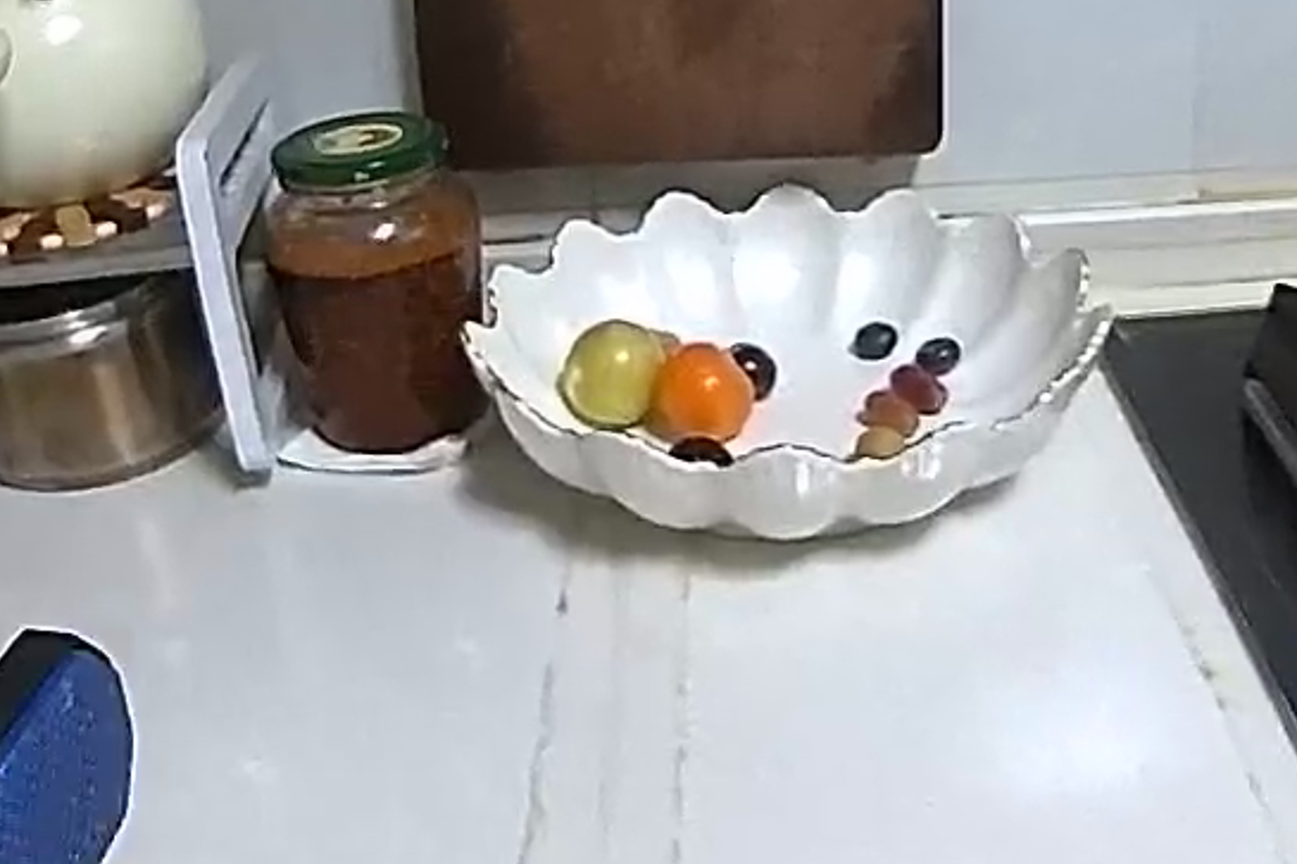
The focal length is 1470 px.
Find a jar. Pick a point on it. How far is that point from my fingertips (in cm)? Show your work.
Where the fingertips would meet: at (724, 604), depth: about 13.1 cm
Jar: at (367, 224), depth: about 64.4 cm
Forward = object depth - fingertip depth = 64.4 - 13.1 = 51.3 cm
Right of the fingertips: about -16.1 cm
Down from the fingertips: about -3.4 cm
Total distance = sqrt(forward^2 + right^2 + down^2) = sqrt(51.3^2 + (-16.1)^2 + (-3.4)^2) = 53.9 cm
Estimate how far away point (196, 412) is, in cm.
69.1
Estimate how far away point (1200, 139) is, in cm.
79.8
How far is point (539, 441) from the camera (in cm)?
58.0
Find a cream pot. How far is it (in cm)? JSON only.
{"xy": [36, 74], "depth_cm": 60.5}
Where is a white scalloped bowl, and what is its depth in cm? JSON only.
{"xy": [791, 277], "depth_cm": 77.5}
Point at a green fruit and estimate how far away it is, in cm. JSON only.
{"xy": [605, 374], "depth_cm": 66.4}
